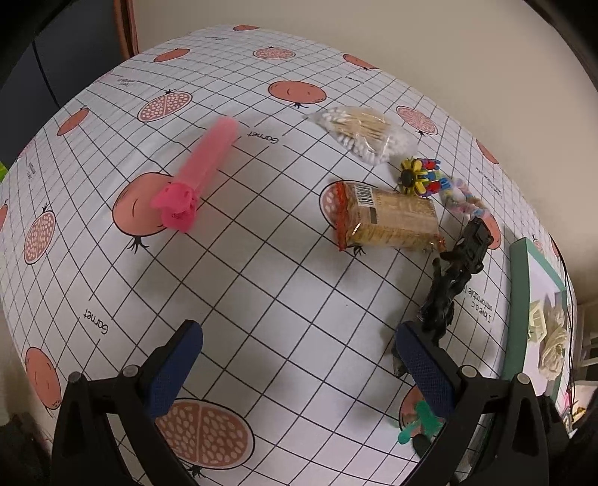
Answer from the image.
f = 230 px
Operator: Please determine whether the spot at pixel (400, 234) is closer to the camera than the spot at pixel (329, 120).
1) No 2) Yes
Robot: 2
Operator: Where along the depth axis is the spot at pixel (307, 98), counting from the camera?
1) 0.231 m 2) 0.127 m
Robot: 1
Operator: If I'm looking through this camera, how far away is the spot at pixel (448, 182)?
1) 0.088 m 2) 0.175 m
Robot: 2
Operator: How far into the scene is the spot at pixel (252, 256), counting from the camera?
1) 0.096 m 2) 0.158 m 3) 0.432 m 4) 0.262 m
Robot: 2
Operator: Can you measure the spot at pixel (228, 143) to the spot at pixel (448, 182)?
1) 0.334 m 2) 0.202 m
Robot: 2
